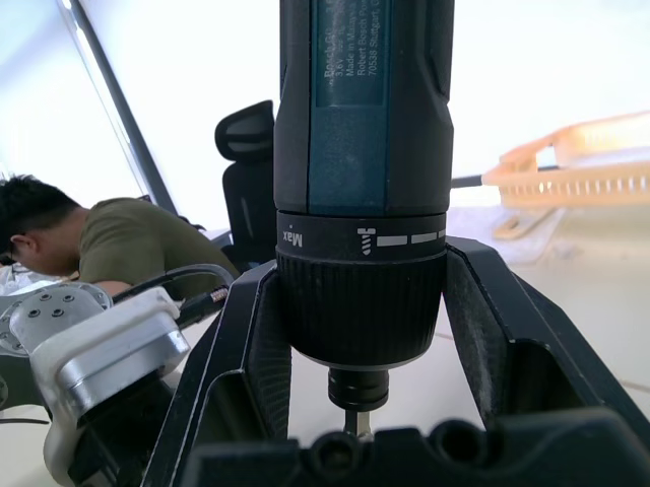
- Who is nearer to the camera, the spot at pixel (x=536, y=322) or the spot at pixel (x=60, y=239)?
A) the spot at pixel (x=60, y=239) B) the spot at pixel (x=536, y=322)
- B
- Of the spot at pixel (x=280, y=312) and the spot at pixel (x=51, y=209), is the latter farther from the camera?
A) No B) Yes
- B
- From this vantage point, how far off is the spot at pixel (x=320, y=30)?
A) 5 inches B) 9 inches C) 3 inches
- C
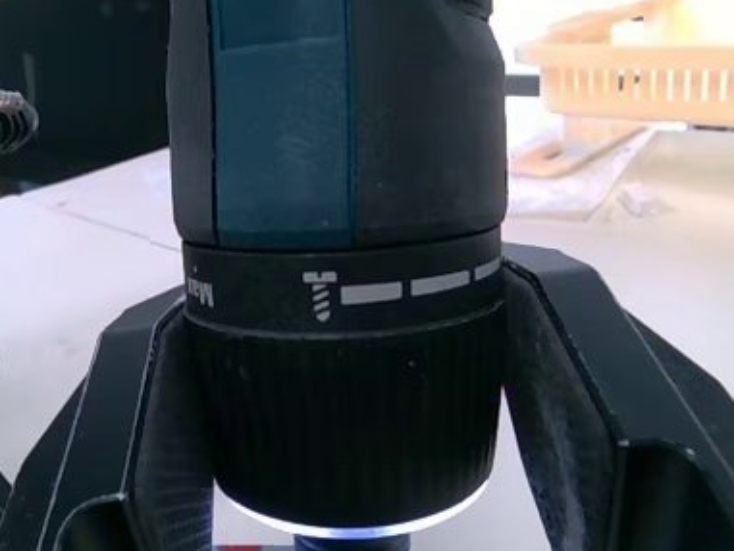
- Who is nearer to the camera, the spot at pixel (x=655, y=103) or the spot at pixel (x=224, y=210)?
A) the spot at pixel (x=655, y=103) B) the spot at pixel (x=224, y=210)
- B
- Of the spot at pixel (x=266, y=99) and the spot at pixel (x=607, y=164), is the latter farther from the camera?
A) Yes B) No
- A
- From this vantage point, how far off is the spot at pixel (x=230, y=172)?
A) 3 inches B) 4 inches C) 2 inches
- A
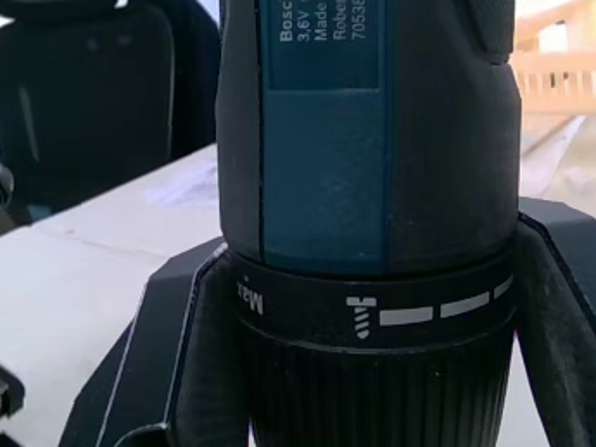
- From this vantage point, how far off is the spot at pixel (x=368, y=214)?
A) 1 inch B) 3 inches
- B
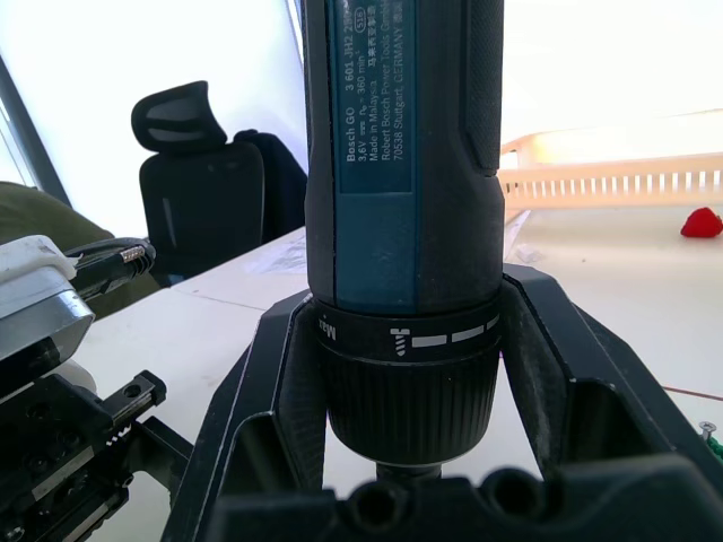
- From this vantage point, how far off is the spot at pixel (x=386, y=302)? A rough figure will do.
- 3 inches.
